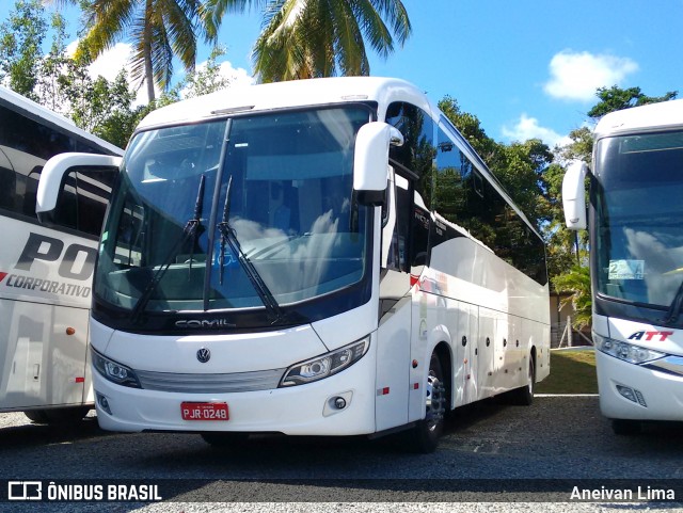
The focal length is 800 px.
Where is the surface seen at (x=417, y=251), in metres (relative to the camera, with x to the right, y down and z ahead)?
(0.71, -0.05, 7.46)

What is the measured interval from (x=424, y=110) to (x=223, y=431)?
382 cm

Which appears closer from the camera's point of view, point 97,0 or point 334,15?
point 334,15

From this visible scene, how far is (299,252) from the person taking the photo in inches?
249

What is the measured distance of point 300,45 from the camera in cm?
2050

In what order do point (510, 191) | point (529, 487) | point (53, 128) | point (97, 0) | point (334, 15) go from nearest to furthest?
point (529, 487) → point (53, 128) → point (334, 15) → point (97, 0) → point (510, 191)

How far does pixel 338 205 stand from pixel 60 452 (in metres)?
4.06

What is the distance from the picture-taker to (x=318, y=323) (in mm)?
6133

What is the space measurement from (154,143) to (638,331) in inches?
188

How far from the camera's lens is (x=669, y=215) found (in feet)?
25.4

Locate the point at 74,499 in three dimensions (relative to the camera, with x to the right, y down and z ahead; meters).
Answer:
(-1.92, 1.75, 5.75)

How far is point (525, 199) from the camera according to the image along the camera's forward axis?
32.2m

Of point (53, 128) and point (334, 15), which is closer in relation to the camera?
point (53, 128)

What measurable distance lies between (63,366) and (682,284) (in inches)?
254

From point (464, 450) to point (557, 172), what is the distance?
32148mm

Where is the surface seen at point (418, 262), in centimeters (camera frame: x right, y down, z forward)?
(72, 6, 748)

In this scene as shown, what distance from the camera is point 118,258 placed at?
6953 millimetres

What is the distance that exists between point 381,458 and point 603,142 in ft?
13.2

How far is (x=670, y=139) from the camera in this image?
8102 mm

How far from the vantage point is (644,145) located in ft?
26.9

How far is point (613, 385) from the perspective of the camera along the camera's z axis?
754 centimetres

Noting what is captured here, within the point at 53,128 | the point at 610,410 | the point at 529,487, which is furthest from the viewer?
the point at 53,128

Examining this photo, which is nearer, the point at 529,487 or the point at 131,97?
the point at 529,487
